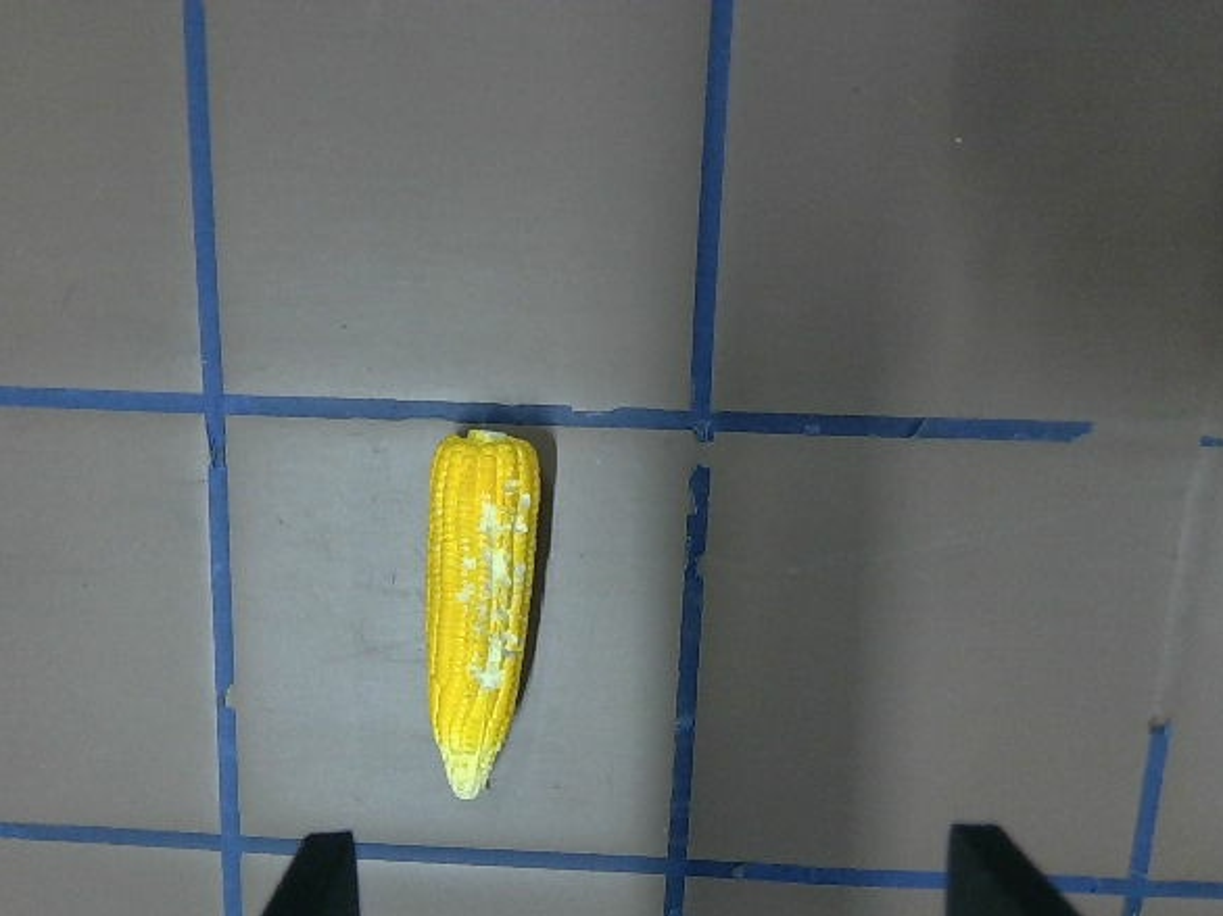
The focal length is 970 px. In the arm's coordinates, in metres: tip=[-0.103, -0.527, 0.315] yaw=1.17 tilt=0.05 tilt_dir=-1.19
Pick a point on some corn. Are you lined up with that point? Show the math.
Corn: pixel (487, 470)
Where the gripper would land: (623, 522)
Error right in the picture ≈ -0.061 m
Error up in the picture ≈ 0.032 m
Picture right, in the arm's axes = (cos(yaw), sin(yaw)) = (cos(1.17), sin(1.17)) = (0.390, 0.921)
Picture up, in the arm's axes = (-sin(yaw), cos(yaw)) = (-0.921, 0.390)
Move = error right × picture right + error up × picture up = -0.061 × (0.390, 0.921) + 0.032 × (-0.921, 0.390) = (-0.053, -0.044) m
New position = tip + move = (-0.103, -0.527) + (-0.053, -0.044) = (-0.156, -0.571) m
Length of the move = √((-0.053)² + (-0.044)²) = 0.069 m
Lined up (within 0.02 m)? 0.069 ≥ 0.02, so no
